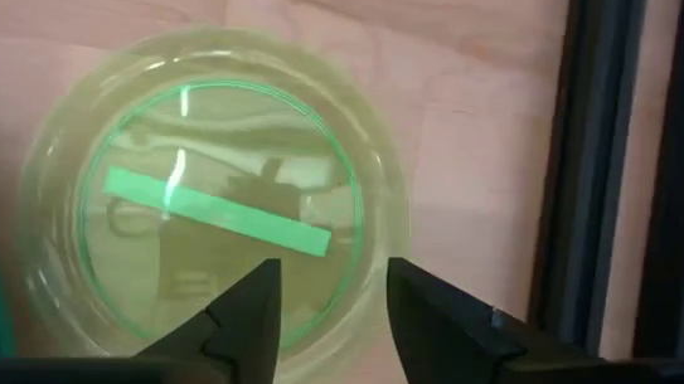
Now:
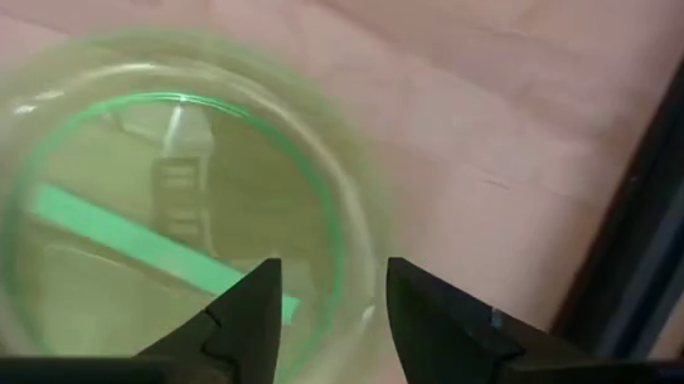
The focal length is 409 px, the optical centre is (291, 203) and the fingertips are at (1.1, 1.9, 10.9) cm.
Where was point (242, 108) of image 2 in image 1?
[264, 85]
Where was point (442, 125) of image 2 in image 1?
[414, 74]
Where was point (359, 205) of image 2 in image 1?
[373, 145]
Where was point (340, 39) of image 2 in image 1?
[327, 24]
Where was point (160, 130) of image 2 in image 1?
[200, 111]
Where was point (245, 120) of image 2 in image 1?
[268, 93]
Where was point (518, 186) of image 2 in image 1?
[480, 112]
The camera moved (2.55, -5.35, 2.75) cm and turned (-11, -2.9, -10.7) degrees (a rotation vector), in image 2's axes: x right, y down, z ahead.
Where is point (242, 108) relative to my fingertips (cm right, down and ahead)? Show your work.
Same point in image 1: (264, 85)
Lens distortion: small
Corrected for the turn = (264, 85) rotated by (11, 2.9, 10.7) degrees = (315, -7)
Shift in y = -7 − 108 = -115 px
Pixels from centre = -7 − 203 = -210 px
Depth = (focal length × move down − pixels from centre × move ahead) / shift = (409 × (-5.35) − (-210) × 2.75) / (-115) = (-2188.15 − (-577.5)) / (-115) = -1610.65 / (-115) = 14.0 cm
Right of the camera = (x − centre x) × depth / focal length = (242 − 291) × 14.0 / 409 = -1.7 cm
Down from the camera = (y − centre y) × depth / focal length = (108 − 203) × 14.0 / 409 = -3.3 cm
From the fingertips = (right, down, depth) − fingertips = (-1.7, -3.3, 14.0) − (1.1, 1.9, 10.9) = (-2.8, -5.2, 3.1) cm
Between the fingers? no
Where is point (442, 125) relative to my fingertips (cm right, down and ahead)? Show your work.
Same point in image 1: (414, 74)
Lens distortion: small
Corrected for the turn = (414, 74) rotated by (11, 2.9, 10.7) degrees = (480, 9)
Shift in y = 9 − 125 = -116 px
Pixels from centre = 9 − 203 = -194 px
Depth = (focal length × move down − pixels from centre × move ahead) / shift = (409 × (-5.35) − (-194) × 2.75) / (-116) = (-2188.15 − (-533.5)) / (-116) = -1654.65 / (-116) = 14.3 cm
Right of the camera = (x − centre x) × depth / focal length = (442 − 291) × 14.3 / 409 = 5.3 cm
Down from the camera = (y − centre y) × depth / focal length = (125 − 203) × 14.3 / 409 = -2.7 cm
From the fingertips = (right, down, depth) − fingertips = (5.3, -2.7, 14.3) − (1.1, 1.9, 10.9) = (4.2, -4.6, 3.4) cm
Between the fingers? no
